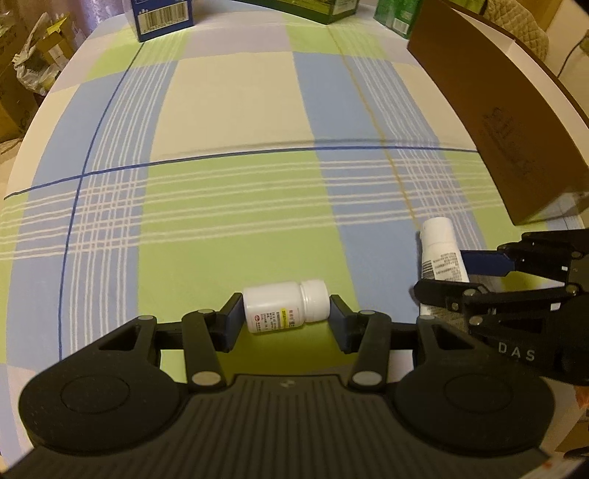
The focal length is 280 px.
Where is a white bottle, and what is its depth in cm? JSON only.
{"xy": [275, 306], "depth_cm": 14.0}
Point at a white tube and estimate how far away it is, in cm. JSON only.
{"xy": [442, 263], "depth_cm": 16.7}
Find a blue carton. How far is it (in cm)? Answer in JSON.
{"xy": [152, 18], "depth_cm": 27.3}
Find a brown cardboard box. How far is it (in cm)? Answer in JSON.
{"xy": [446, 44], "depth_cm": 26.4}
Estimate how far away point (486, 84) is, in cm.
22.4
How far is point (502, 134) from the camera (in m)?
0.22
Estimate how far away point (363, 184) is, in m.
0.22
